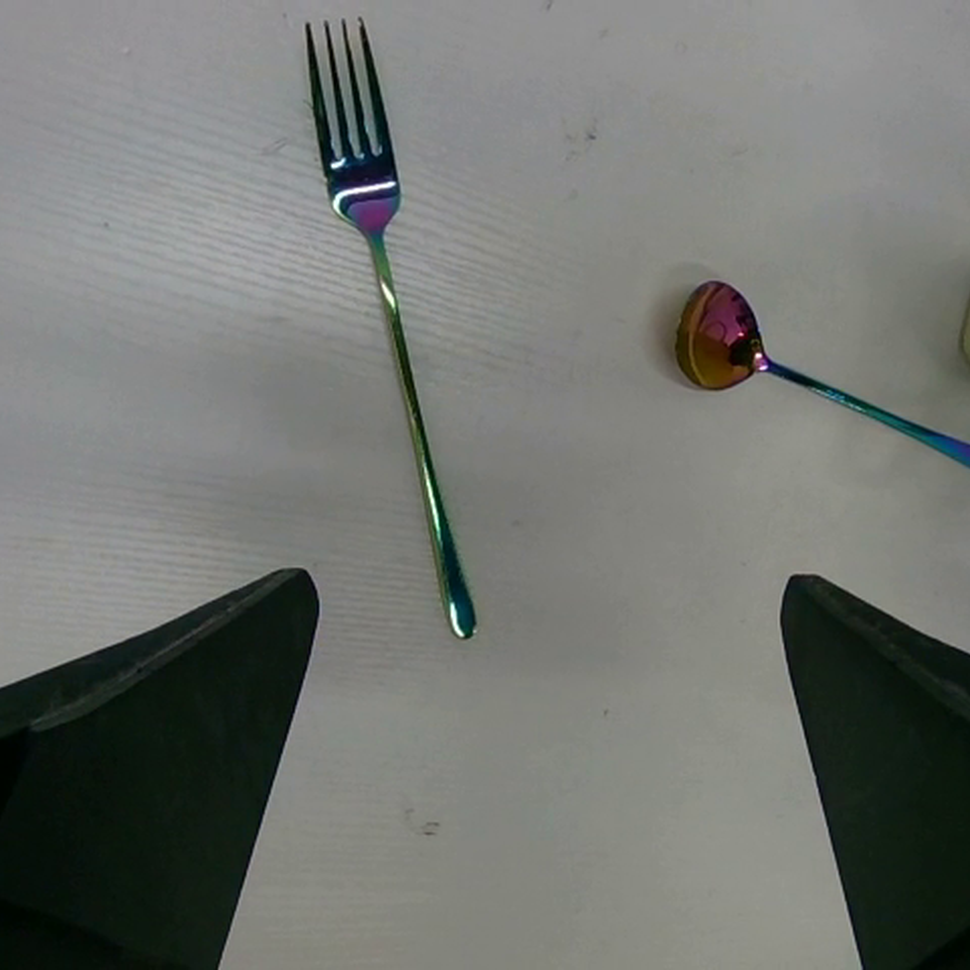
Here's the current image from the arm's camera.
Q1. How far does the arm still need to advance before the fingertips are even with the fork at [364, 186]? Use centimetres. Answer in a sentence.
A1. Moving straight along its axis, the tool tip reaches the level of the fork at [364, 186] after 16.0 centimetres.

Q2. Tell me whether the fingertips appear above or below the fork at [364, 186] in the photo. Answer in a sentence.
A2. In the photo, the fingertips are below the fork at [364, 186].

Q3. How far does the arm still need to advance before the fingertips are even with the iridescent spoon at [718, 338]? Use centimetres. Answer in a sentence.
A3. Moving straight along its axis, the tool tip reaches the level of the iridescent spoon at [718, 338] after 14.6 centimetres.

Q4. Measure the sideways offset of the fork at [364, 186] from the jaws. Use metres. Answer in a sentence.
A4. The lateral offset of the fork at [364, 186] from the gripper fingertips is 0.065 metres left.

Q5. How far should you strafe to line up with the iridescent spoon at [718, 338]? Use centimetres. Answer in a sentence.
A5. The lateral offset of the iridescent spoon at [718, 338] from the gripper fingertips is 5.6 centimetres right.

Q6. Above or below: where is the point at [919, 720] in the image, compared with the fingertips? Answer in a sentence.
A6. In the image, the point at [919, 720] is below the fingertips.

